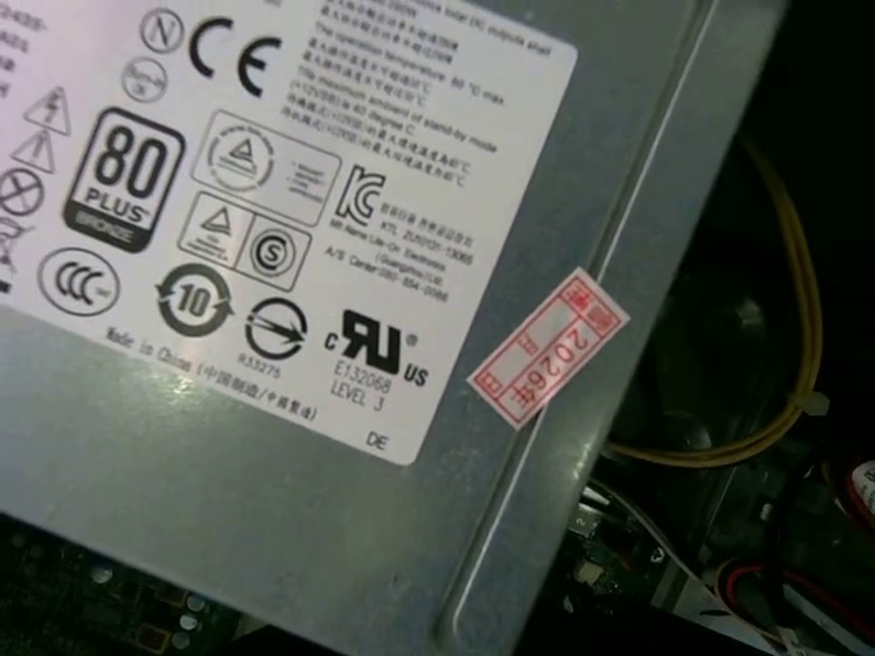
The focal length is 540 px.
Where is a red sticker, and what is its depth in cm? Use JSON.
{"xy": [579, 320], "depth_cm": 5.1}
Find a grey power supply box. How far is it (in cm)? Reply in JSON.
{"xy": [554, 133], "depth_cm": 5.0}
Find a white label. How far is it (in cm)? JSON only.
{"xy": [260, 197], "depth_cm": 5.1}
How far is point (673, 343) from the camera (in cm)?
20.4
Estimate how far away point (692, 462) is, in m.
0.14
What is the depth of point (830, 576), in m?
0.20
